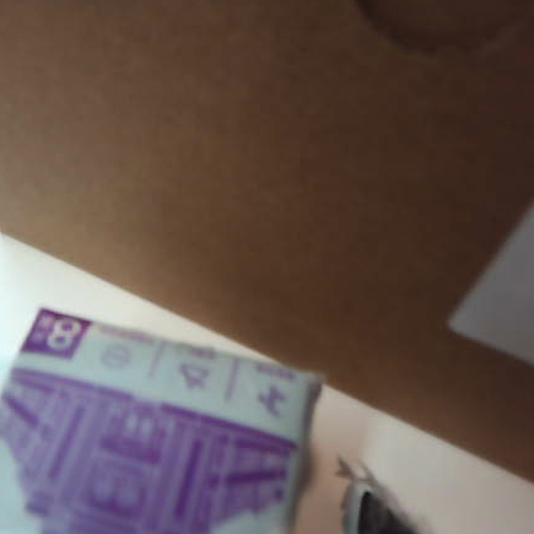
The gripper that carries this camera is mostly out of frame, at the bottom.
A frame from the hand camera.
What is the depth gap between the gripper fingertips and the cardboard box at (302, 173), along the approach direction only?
0.013m
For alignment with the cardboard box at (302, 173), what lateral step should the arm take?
0.025m right
